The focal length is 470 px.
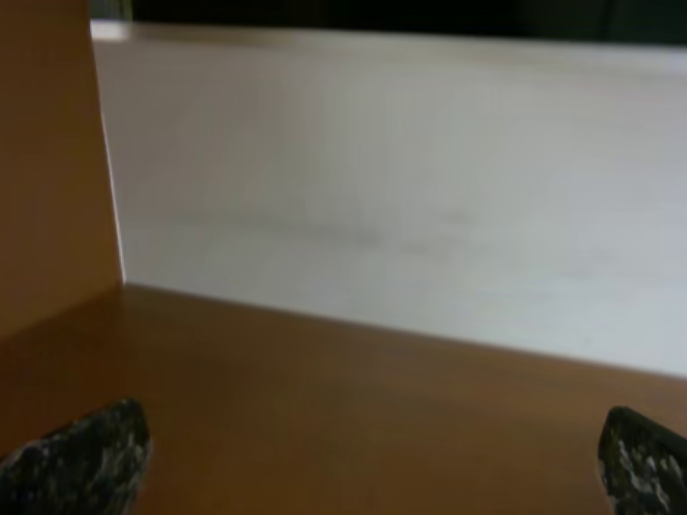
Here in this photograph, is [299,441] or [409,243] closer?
[299,441]

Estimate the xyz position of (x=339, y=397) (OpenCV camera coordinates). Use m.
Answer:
(-0.003, 0.154, 0.518)

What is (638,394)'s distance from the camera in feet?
1.76

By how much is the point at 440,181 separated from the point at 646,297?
30.2 cm

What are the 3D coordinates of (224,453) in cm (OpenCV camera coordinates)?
(-10.5, 17.5, 43.1)

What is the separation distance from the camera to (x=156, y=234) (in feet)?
2.48

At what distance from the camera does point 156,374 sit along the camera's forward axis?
0.55m

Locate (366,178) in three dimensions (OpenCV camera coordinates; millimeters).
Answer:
(31, -106, 632)

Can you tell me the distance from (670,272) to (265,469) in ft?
1.70

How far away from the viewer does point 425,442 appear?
45.1 cm

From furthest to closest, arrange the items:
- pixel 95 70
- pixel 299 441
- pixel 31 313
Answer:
1. pixel 95 70
2. pixel 31 313
3. pixel 299 441

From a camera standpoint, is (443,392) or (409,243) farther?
(409,243)

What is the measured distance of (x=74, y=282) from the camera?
2.303 feet

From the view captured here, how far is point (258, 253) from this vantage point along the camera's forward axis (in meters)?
0.71

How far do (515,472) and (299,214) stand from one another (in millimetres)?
425

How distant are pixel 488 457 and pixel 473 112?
391 millimetres

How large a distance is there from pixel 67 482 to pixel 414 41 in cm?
59.0

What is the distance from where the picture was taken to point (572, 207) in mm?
563

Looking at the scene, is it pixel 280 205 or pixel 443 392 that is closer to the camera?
pixel 443 392

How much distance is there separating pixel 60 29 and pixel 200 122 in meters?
0.20

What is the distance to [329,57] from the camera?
0.60 m

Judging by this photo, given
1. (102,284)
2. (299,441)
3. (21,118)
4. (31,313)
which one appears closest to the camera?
(299,441)

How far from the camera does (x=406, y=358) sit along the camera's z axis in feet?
1.98
